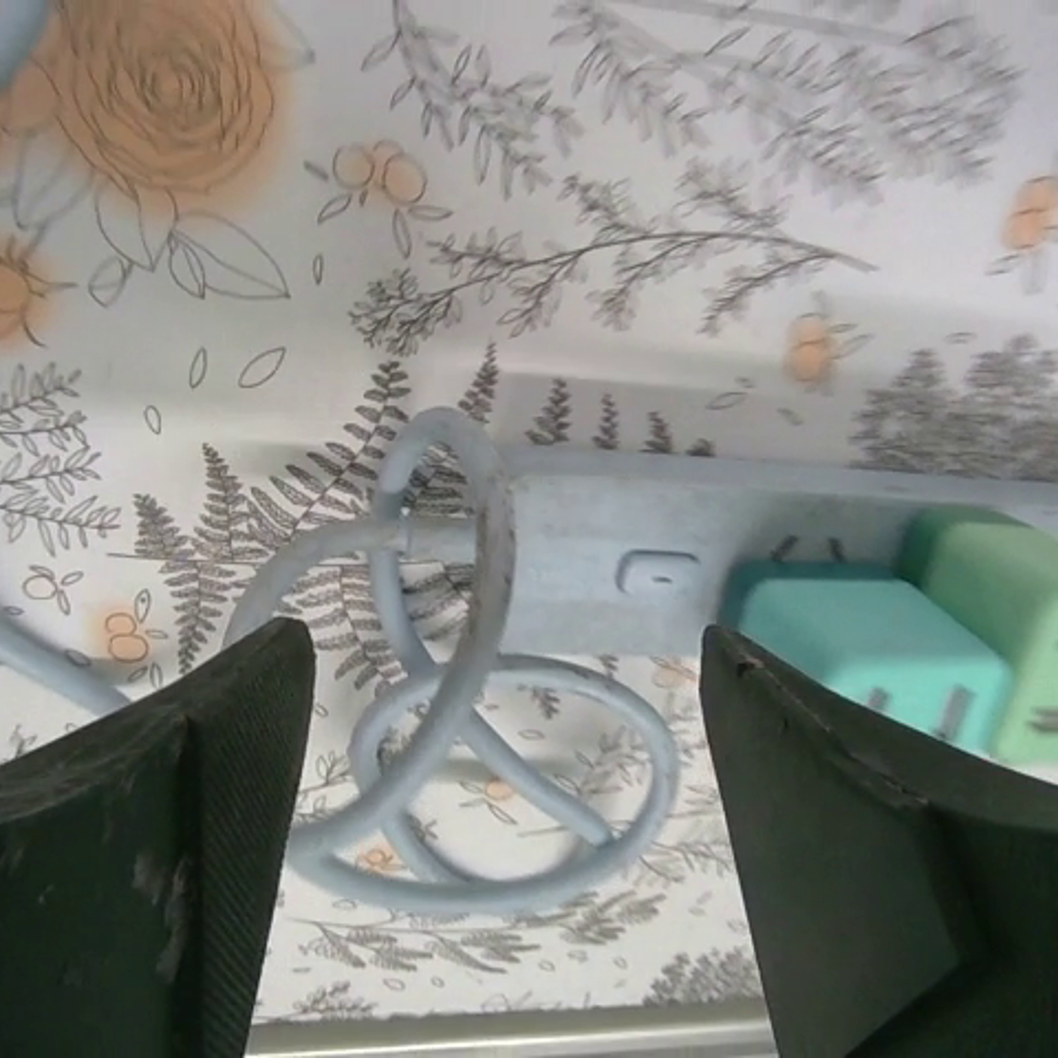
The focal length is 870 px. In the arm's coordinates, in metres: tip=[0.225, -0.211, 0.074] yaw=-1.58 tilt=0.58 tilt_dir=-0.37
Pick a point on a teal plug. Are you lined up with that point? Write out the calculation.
Teal plug: pixel (873, 640)
Going straight down, the gripper lands at: (498, 629)
Offset right in the picture ≈ 0.072 m
Offset up in the picture ≈ -0.006 m
Picture right, in the arm's axes = (cos(yaw), sin(yaw)) = (cos(-1.58), sin(-1.58)) = (-0.009, -1.000)
Picture up, in the arm's axes = (-sin(yaw), cos(yaw)) = (1.000, -0.009)
Move = offset right * picture right + offset up * picture up = 0.072 * (-0.009, -1.000) + (-0.006) * (1.000, -0.009) = (-0.007, -0.072) m
New position = tip + move = (0.225, -0.211) + (-0.007, -0.072) = (0.218, -0.283) m
Distance to move = sqrt((-0.007)^2 + (-0.072)^2) = 0.072 m
Lined up (within 0.02 m)? 0.072 >= 0.02, so no
